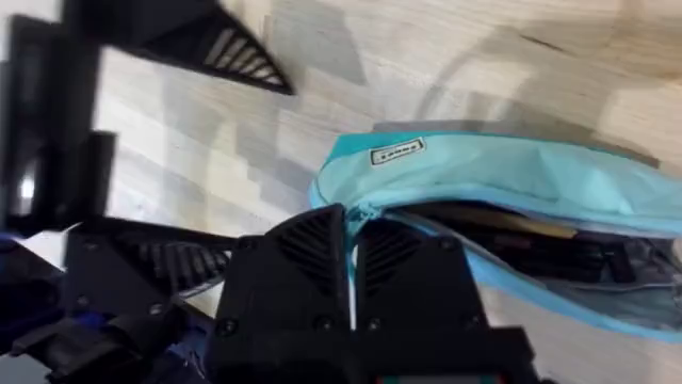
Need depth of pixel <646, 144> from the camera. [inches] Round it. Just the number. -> 10
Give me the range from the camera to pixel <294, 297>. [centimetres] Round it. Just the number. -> 12
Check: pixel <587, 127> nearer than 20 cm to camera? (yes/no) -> no
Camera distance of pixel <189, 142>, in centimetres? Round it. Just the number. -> 40
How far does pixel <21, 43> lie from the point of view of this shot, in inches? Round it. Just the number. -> 6
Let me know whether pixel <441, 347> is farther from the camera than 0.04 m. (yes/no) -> yes
